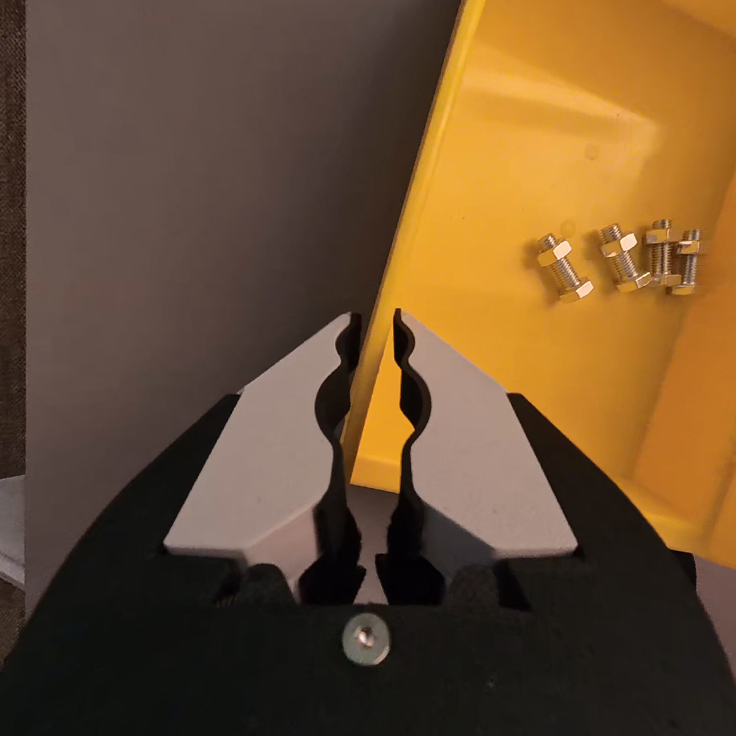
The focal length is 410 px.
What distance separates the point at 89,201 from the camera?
0.630 ft

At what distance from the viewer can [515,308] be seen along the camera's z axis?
225 millimetres

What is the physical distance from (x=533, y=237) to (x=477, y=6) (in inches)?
4.98

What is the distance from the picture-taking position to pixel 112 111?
18.7 cm

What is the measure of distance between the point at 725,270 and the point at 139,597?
299mm

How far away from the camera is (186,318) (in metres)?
0.206

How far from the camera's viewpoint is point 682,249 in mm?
222

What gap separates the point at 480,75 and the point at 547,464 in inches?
8.18

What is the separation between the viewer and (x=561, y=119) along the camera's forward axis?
210 mm

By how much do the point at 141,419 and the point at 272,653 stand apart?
0.626ft

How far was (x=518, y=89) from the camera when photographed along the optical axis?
0.669 feet

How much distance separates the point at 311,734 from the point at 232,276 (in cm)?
19.2

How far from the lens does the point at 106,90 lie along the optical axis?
18.5cm

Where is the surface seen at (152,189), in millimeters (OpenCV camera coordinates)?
(-102, -85, 194)

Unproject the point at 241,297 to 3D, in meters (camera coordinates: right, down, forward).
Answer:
(-0.063, -0.037, 0.208)

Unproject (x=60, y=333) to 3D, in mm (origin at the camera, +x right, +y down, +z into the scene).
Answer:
(-146, -17, 200)

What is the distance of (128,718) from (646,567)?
6.9cm

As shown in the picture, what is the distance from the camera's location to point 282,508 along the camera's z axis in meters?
0.071
